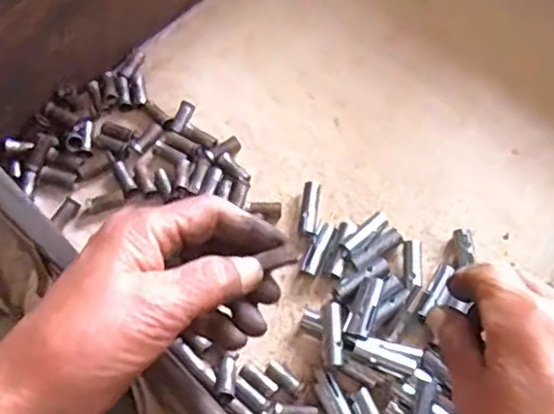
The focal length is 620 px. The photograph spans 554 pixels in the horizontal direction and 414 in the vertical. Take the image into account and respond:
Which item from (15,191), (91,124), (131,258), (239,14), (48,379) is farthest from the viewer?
(239,14)

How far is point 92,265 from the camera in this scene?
26.9 cm

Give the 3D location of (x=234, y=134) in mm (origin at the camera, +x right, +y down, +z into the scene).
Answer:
(-30, -52, 452)

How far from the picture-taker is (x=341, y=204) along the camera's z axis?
424mm

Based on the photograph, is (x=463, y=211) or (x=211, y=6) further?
(x=211, y=6)

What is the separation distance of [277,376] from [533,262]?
0.589 feet

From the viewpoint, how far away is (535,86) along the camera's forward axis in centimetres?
46.2

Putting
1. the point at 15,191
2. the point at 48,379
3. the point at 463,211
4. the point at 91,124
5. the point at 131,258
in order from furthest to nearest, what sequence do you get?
the point at 91,124 > the point at 463,211 > the point at 15,191 > the point at 131,258 > the point at 48,379

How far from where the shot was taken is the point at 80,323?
0.252m

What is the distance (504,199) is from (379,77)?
131 millimetres

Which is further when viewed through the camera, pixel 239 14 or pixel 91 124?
pixel 239 14

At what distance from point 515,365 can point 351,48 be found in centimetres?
30.8

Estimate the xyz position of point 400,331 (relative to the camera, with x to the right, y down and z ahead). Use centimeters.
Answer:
(7.5, 7.6, 37.8)

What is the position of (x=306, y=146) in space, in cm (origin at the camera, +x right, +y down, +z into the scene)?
(2.1, -4.3, 44.7)

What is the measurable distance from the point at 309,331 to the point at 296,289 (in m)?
0.028

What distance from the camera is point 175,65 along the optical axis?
48.2cm

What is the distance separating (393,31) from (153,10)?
185mm

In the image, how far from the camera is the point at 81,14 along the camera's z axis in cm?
42.7

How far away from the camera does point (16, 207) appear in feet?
1.054

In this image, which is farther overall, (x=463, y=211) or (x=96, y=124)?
(x=96, y=124)

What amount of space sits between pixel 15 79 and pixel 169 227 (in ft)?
0.678

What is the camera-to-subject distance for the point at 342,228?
0.409m

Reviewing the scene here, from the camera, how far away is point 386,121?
451 millimetres
